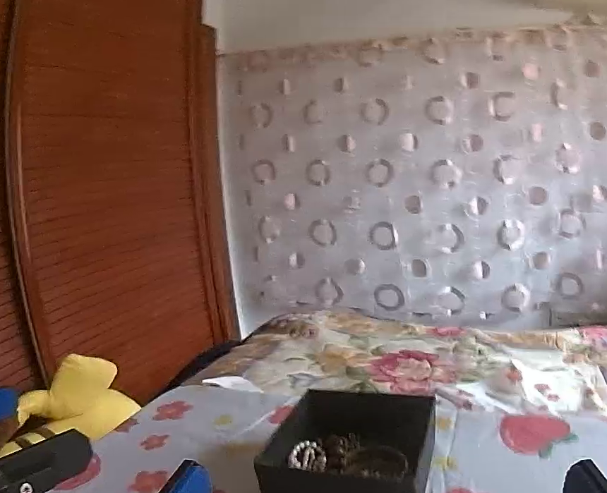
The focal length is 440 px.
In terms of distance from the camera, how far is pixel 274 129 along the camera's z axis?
2352 mm

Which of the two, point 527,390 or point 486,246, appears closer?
point 527,390

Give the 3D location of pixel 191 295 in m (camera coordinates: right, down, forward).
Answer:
(-0.372, 0.147, 1.404)

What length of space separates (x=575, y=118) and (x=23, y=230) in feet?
7.07

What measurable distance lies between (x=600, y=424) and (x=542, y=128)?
1.84m

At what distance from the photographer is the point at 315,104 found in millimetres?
2244

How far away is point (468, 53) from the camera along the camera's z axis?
1.91 metres

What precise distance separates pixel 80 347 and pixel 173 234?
0.49 meters

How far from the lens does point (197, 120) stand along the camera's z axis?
1.44m

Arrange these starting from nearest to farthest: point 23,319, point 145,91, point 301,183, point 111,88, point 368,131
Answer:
point 23,319, point 111,88, point 145,91, point 368,131, point 301,183

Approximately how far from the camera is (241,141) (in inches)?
95.76

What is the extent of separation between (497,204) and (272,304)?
1.35 m

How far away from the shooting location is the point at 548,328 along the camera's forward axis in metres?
1.92

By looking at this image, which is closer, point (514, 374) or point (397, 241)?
point (514, 374)

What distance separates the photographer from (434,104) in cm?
201.0

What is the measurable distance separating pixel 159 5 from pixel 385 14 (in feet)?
4.20

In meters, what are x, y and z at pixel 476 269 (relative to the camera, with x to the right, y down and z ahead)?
(0.848, 0.098, 2.037)

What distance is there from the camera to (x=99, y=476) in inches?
15.21

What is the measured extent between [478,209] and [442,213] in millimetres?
176

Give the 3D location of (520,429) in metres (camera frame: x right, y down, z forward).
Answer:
(0.218, 0.181, 0.372)

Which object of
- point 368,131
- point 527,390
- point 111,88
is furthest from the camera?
point 368,131

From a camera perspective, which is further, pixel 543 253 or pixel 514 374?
pixel 543 253

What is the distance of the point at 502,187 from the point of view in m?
1.93
